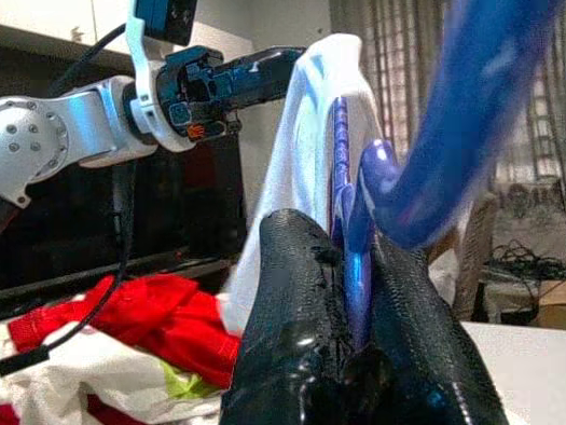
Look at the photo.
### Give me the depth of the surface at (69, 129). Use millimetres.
The estimated depth of the surface at (69, 129) from the camera is 336 millimetres.

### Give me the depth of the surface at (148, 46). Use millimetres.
The estimated depth of the surface at (148, 46) from the camera is 304 millimetres.

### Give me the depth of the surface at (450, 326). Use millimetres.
The estimated depth of the surface at (450, 326) from the camera is 62 millimetres.

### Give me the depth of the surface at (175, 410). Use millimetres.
The estimated depth of the surface at (175, 410) from the camera is 509 millimetres.

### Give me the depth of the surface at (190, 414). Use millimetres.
The estimated depth of the surface at (190, 414) from the camera is 501 millimetres.

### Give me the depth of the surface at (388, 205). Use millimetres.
The estimated depth of the surface at (388, 205) from the camera is 63 millimetres.

